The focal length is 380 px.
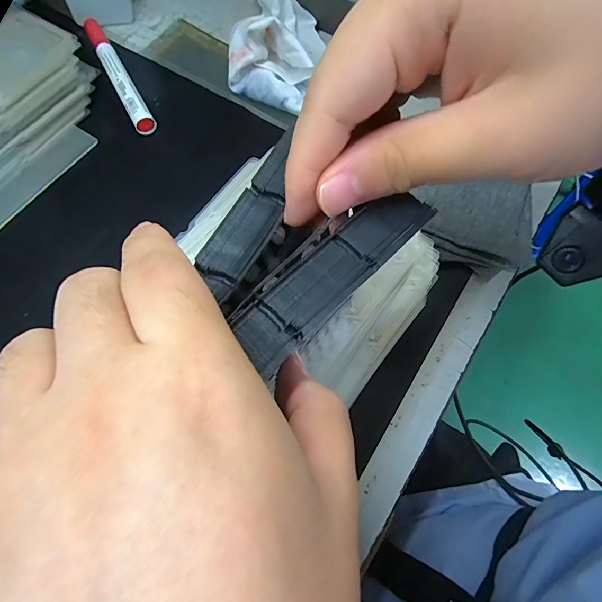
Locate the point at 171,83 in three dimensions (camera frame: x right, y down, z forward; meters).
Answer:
(-0.116, -0.195, 0.341)

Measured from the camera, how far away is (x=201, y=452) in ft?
0.248

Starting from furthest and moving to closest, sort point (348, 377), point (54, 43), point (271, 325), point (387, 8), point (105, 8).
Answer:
point (105, 8) → point (54, 43) → point (348, 377) → point (271, 325) → point (387, 8)

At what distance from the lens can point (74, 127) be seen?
12.43 inches

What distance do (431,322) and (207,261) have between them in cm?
19.3

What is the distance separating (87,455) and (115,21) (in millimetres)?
435

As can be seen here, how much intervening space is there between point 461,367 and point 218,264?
0.654 feet

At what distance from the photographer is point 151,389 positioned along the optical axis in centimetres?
8.2

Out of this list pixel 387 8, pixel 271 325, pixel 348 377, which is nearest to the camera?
pixel 387 8

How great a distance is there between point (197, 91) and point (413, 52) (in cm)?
30.0

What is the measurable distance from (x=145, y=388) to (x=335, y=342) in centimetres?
15.4

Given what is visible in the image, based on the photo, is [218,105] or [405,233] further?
[218,105]

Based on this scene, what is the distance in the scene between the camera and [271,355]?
115 mm

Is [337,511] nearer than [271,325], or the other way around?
[337,511]

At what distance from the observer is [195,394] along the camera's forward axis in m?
0.082

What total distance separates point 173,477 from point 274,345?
0.051 m

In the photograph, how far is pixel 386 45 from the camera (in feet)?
0.310

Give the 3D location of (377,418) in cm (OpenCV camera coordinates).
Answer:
(4.8, 7.4, 23.9)

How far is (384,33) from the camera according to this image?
9.3 cm

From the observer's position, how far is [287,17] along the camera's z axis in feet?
1.201

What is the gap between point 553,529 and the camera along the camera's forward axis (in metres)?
0.276

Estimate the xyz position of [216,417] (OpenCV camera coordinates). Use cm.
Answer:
(-1.8, 2.5, 8.0)

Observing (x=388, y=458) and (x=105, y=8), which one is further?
(x=105, y=8)
